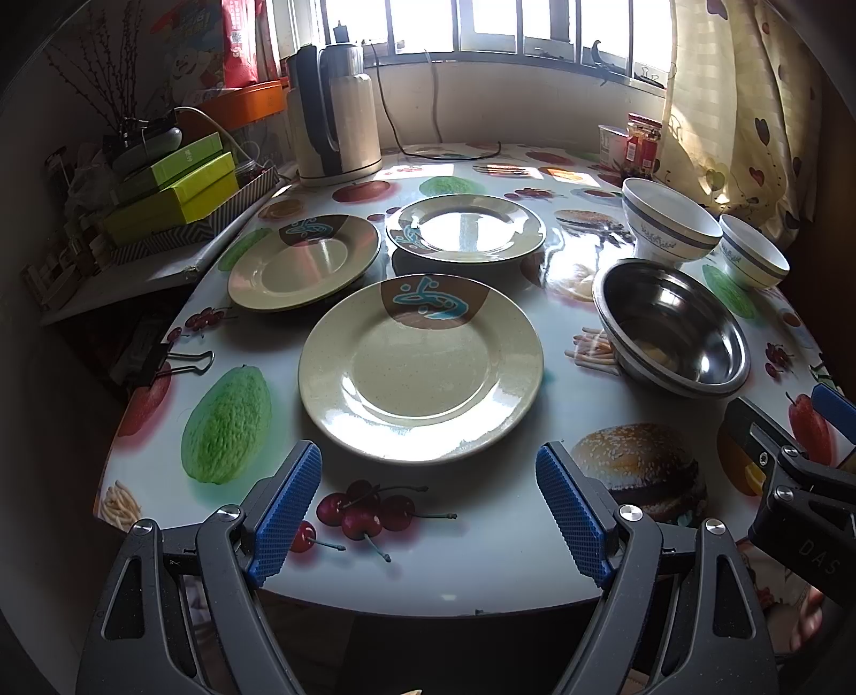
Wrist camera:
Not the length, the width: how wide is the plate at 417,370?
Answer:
147 millimetres
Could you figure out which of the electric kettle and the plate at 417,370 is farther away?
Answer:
The electric kettle
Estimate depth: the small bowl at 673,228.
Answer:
198 millimetres
